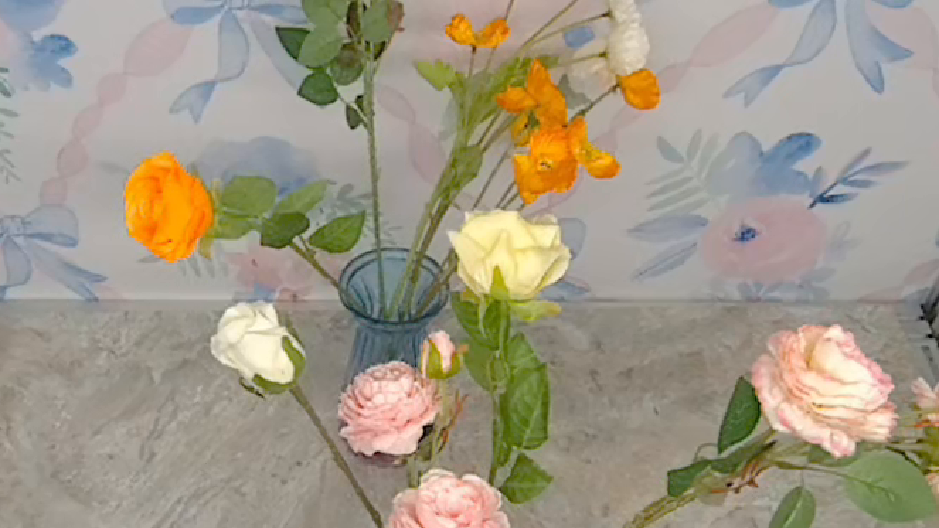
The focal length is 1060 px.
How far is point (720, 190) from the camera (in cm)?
115.3
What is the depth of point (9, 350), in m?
1.199
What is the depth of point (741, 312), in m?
1.243
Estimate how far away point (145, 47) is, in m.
1.018
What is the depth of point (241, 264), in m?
1.223
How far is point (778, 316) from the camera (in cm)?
123.5
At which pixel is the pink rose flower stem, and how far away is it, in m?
(343, 17), 0.880 m
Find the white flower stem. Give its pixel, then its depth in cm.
(602, 20), 88.5 cm
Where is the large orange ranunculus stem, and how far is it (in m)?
(172, 208), 0.719 m
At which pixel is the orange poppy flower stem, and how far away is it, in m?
(553, 147), 0.834 m
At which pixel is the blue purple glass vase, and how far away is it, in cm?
(390, 295), 99.2 cm
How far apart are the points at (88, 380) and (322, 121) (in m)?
0.442
